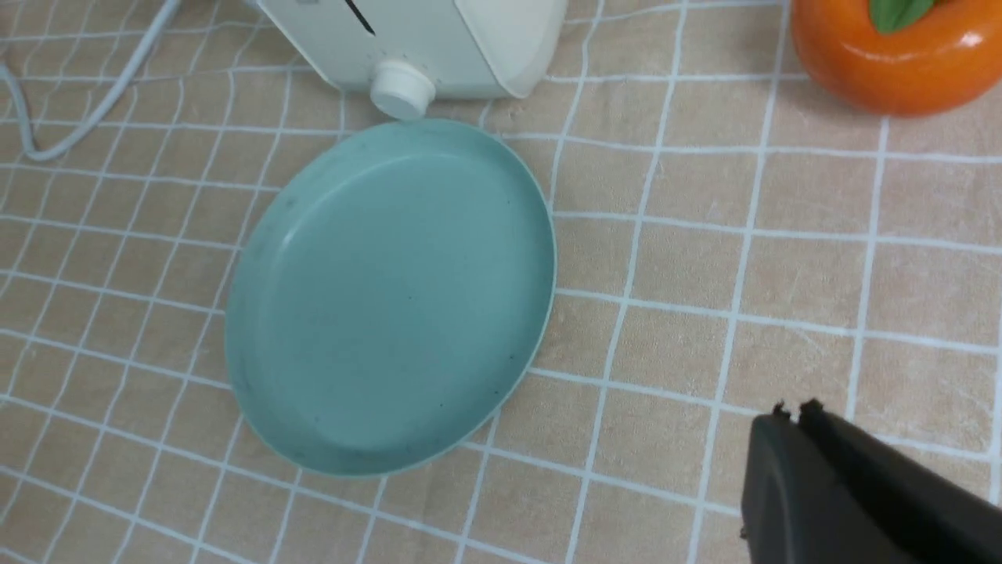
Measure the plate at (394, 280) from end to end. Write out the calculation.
Actual size ≈ 19.0 cm
Edges: (292, 460), (490, 135)
Apparent size = √((490 − 292)² + (460 − 135)²) = 381 px
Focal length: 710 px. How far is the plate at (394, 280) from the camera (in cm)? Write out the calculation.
Distance from the camera = focal length × actual size ÷ apparent size = 710 × 19.0 ÷ 381 = 35.4 cm
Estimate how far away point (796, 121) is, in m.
0.325
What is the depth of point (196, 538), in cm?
37.1
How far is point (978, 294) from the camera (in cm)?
27.3
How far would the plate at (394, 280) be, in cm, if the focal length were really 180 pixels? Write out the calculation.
Distance from the camera = focal length × actual size ÷ apparent size = 180 × 19.0 ÷ 381 = 9.0 cm
